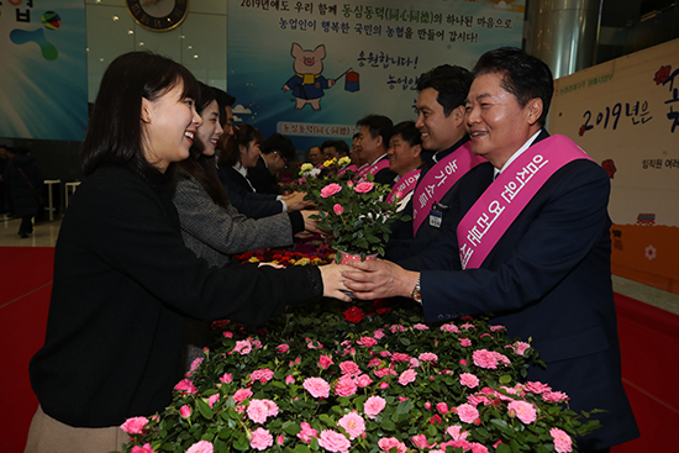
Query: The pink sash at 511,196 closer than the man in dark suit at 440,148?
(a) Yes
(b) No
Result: (a)
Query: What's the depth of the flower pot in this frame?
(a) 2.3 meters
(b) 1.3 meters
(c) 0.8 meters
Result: (b)
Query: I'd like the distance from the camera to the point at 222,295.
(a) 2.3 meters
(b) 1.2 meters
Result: (b)
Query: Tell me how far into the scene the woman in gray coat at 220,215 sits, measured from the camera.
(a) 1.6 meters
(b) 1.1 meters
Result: (a)
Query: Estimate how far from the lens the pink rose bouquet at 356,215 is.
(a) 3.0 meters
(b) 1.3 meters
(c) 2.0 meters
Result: (b)
